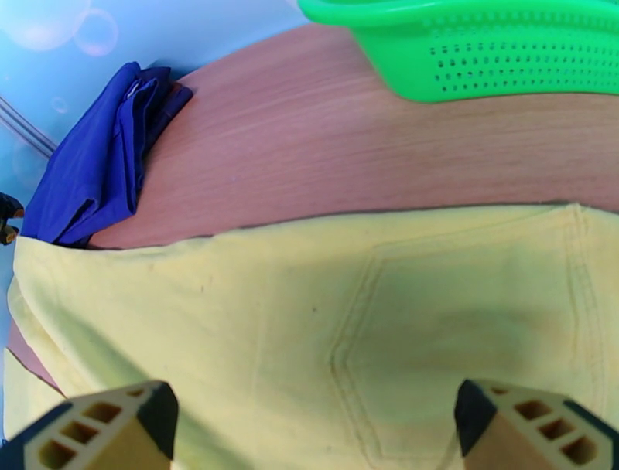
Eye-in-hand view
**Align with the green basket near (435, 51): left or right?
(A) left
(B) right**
(B)

